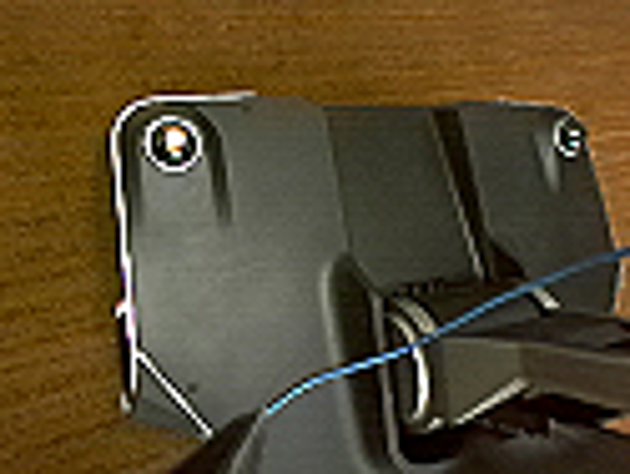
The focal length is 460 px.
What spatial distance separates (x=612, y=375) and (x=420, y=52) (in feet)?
1.84

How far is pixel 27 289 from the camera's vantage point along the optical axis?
0.62 m

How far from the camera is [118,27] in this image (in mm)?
605

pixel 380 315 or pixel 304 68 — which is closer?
pixel 380 315

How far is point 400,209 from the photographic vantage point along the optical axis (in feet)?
1.84

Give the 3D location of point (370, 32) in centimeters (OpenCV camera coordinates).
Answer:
(8.4, -30.7, 68.4)

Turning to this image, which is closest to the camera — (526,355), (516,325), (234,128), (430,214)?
(526,355)

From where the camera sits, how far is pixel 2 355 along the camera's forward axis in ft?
2.04

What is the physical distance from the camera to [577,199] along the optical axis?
63.0 centimetres

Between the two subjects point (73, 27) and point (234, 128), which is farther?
point (73, 27)

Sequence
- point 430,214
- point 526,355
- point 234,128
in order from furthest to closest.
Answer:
point 430,214 → point 234,128 → point 526,355

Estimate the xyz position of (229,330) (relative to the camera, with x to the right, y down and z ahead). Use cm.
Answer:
(-8.0, 8.8, 43.6)

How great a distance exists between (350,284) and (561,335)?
0.663 ft

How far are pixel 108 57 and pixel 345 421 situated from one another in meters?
0.53

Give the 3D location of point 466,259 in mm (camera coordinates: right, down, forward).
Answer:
(192, 29, 573)

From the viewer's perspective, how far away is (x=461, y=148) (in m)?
0.59

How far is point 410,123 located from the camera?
0.61m

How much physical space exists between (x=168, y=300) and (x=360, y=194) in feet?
0.82

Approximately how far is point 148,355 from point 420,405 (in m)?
0.25

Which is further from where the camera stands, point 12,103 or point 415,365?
point 12,103

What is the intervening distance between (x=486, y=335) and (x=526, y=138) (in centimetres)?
37.1

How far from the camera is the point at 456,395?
367mm

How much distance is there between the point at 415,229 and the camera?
55.9 cm
